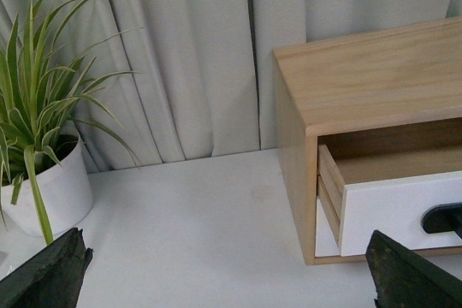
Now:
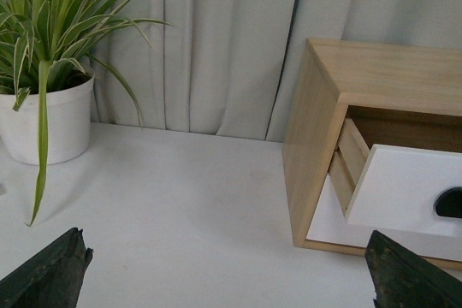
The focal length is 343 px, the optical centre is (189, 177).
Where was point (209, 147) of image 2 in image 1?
[207, 172]
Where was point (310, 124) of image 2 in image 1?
[292, 145]
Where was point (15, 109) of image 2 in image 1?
[13, 202]
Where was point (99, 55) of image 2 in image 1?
[81, 113]
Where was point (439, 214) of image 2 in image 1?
[428, 232]
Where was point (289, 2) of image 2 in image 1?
[245, 21]
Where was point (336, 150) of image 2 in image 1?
[318, 175]
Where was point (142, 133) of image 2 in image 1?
[140, 173]
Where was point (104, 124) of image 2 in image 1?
[104, 172]
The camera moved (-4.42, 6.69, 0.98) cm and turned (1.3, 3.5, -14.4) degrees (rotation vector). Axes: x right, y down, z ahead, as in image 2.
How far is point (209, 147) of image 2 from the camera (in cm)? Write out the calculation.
Same point in image 1: (207, 172)
Lens distortion: small
Without the rotation = (207, 172) rotated by (-1.3, -3.5, 14.4) degrees = (186, 182)
Parallax in y = 182 - 147 = 35 px
Pixels from centre = 182 - 177 = 5 px
Depth = (focal length * move down - pixels from centre * move ahead) / parallax = (343 * 6.69 - 5 * 0.98) / 35 = (2294.67 - 4.9) / 35 = 2289.77 / 35 = 65.4 cm
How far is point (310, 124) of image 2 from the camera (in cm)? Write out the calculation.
Same point in image 1: (292, 145)
Lens distortion: small
Without the rotation = (292, 145) rotated by (-1.3, -3.5, 14.4) degrees = (273, 177)
Parallax in y = 177 - 124 = 53 px
Pixels from centre = 177 - 177 = 0 px
Depth = (focal length * move down - pixels from centre * move ahead) / parallax = (343 * 6.69 - 0 * 0.98) / 53 = (2294.67 - 0) / 53 = 2294.67 / 53 = 43.3 cm
